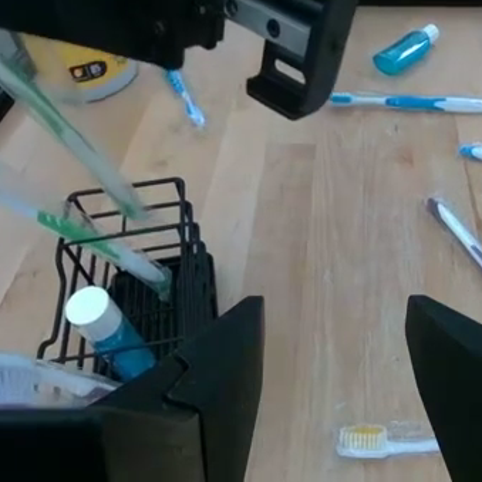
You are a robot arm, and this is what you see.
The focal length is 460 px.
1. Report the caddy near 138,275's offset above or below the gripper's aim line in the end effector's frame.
83 mm down.
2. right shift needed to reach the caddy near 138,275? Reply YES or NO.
NO.
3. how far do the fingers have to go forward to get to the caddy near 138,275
192 mm.
